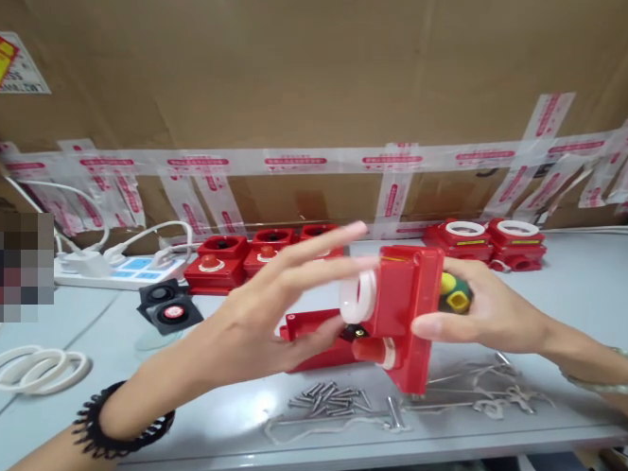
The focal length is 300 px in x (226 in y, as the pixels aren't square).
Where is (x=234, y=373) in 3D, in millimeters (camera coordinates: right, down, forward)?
(-45, 103, 161)

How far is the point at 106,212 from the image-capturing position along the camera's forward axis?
20.23 inches

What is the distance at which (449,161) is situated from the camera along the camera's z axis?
429 millimetres

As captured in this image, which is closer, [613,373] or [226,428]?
[613,373]

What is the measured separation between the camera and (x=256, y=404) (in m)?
0.246

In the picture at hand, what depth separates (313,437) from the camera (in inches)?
8.35

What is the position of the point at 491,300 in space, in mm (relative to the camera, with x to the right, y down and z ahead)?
(111, 53, 176)

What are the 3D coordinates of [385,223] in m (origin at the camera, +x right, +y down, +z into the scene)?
(0.127, -0.028, 0.524)

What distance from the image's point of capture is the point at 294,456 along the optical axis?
0.660 ft

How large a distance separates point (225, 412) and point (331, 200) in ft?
1.243

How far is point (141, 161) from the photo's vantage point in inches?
17.61

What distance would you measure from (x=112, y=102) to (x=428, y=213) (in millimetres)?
482

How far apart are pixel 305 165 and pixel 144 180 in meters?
0.239

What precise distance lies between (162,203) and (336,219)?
275mm

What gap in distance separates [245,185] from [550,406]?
47.7 centimetres

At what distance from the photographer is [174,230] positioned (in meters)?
0.529

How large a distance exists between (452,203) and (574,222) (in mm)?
288

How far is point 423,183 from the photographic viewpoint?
1.498 feet

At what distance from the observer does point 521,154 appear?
42.5 cm
